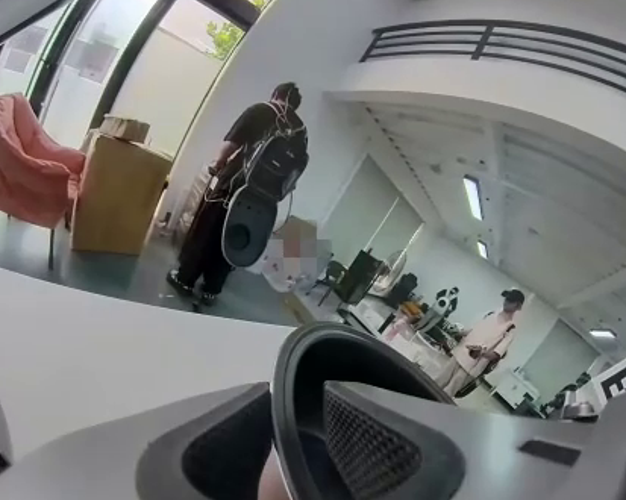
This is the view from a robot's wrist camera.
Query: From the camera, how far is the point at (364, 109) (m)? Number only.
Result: 3.13
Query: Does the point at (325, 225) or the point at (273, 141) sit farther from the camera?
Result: point at (325, 225)
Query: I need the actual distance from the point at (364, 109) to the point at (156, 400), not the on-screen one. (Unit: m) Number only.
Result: 3.82
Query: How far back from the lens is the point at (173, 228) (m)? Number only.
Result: 2.27
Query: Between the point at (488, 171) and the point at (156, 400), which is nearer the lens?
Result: point at (156, 400)
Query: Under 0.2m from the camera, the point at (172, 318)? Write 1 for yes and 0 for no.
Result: 0
